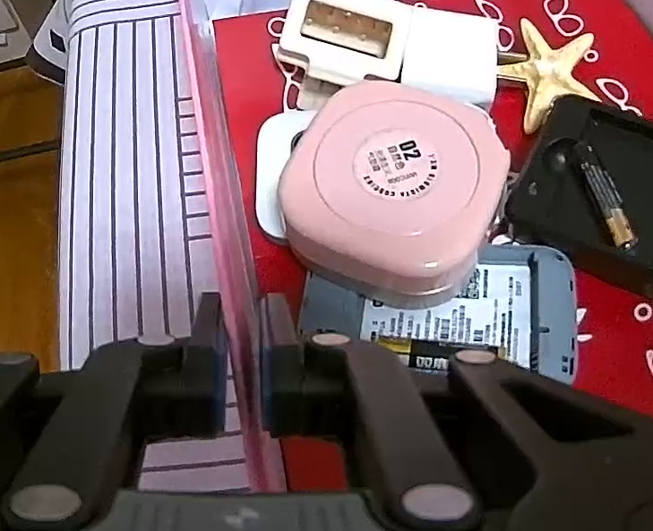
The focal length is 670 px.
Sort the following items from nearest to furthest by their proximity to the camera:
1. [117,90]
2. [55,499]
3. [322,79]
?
[55,499], [322,79], [117,90]

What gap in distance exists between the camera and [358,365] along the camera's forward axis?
103 millimetres

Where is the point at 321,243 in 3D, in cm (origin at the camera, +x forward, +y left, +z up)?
(21.4, 0.2, 0.7)

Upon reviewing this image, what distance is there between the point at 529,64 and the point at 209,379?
221 millimetres

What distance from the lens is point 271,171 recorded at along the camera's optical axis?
259 mm

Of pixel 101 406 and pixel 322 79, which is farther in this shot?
pixel 322 79

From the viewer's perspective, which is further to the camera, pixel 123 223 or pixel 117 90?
pixel 117 90

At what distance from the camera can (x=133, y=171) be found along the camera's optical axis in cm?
28.3

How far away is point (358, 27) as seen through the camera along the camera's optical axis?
0.27 metres

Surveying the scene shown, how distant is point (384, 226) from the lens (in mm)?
212

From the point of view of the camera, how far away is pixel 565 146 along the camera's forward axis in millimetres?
241

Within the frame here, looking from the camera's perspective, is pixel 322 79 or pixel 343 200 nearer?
pixel 343 200

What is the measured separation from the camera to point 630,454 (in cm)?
7.1

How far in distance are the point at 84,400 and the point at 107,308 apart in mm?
178

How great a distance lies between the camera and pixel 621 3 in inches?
11.12

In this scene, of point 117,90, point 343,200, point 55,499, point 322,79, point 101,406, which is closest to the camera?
point 55,499

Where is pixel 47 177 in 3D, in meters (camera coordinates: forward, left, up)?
(1.061, 0.472, 0.142)

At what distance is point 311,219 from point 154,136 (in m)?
0.11

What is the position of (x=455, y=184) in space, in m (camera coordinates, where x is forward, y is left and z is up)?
(0.218, -0.043, 0.026)

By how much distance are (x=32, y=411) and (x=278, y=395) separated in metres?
0.04

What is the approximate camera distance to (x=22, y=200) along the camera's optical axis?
1049 millimetres

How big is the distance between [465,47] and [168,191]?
14.0cm
